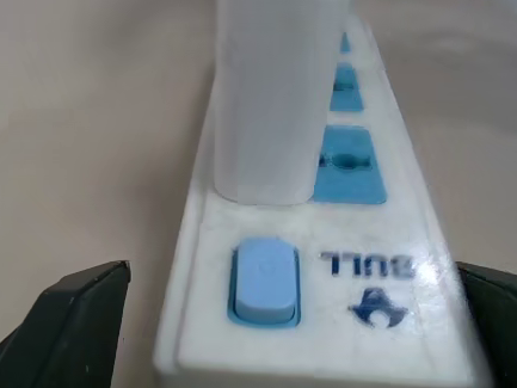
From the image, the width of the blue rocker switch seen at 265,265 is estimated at 0.012 metres.
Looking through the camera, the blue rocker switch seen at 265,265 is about 0.090 metres away.
